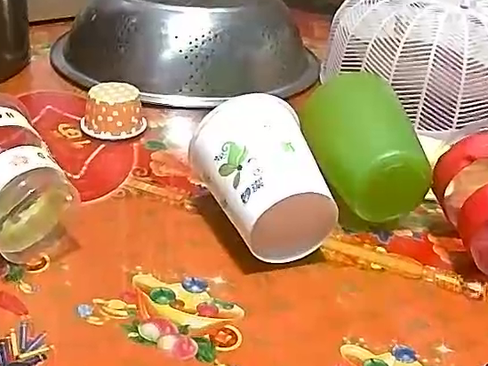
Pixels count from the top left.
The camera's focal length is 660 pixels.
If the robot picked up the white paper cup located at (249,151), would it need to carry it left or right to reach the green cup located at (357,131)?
right
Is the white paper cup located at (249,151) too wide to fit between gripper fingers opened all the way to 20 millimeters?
yes
